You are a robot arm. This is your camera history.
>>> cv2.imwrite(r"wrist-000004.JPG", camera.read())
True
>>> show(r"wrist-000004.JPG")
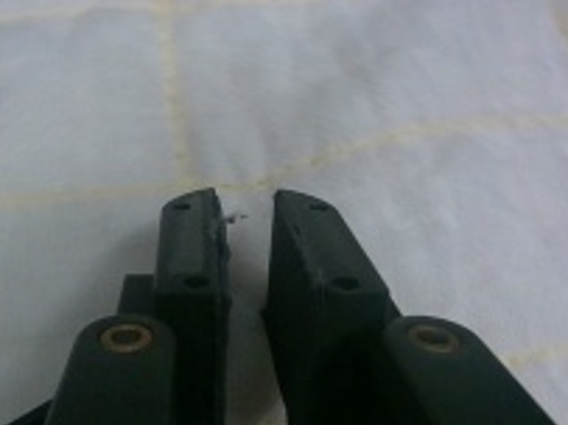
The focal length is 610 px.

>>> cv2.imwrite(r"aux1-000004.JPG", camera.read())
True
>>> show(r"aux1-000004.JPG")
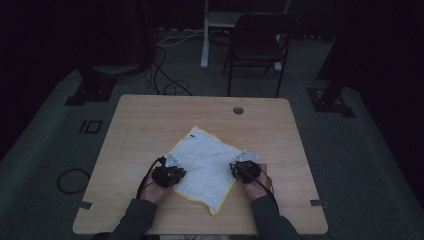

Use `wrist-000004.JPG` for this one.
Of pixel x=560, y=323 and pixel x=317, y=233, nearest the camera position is pixel x=317, y=233.
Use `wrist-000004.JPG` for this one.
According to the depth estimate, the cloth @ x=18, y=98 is 5 in from the camera.
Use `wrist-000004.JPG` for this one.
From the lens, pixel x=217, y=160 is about 5 in away.
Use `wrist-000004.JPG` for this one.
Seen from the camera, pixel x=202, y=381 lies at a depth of 3 in.
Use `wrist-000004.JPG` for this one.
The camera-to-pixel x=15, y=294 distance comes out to 4 in.
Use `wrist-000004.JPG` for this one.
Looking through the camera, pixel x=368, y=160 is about 5 in away.
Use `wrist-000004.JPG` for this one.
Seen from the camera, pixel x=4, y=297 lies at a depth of 4 in.
